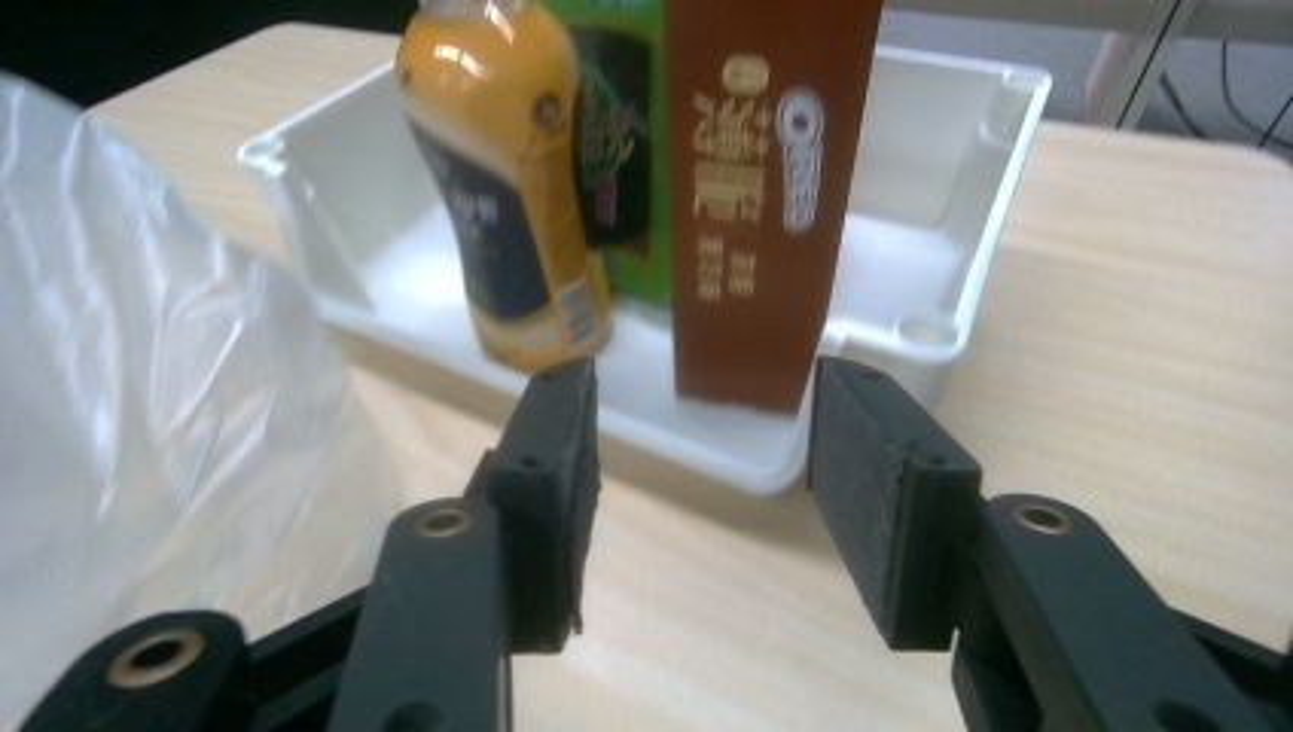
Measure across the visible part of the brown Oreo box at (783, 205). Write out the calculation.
Real span ≈ 5.2 cm
Edge pixels: (672, 205), (846, 205)
Span in the image = 846 - 672 = 174 px
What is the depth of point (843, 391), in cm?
8.8
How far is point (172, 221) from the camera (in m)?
0.15
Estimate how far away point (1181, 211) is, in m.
0.34
